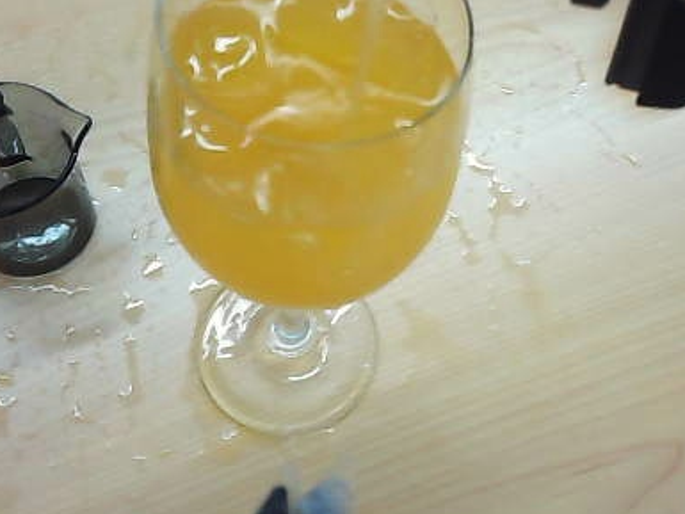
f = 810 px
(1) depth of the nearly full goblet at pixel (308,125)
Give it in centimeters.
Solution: 18
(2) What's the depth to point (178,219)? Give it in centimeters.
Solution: 19
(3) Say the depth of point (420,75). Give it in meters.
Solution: 0.18
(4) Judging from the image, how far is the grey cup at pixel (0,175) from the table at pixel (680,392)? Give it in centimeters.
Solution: 31
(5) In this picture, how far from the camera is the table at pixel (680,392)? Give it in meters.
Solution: 0.35
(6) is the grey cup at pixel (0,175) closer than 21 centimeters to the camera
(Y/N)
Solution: N
